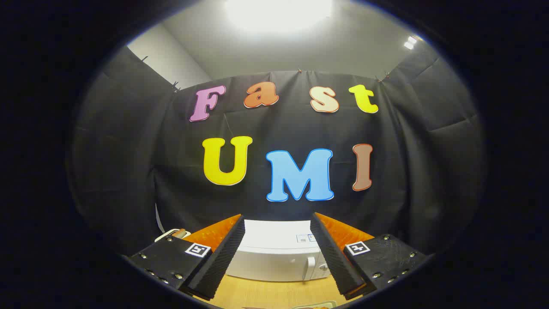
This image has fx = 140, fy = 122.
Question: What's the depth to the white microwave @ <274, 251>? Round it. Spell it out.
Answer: Thirty-four centimetres.

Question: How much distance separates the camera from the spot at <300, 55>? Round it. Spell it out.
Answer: One hundred fifty-three centimetres.

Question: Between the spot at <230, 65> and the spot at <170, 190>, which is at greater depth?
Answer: The spot at <230, 65>.

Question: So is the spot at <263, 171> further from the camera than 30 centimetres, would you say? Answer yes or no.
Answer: Yes.

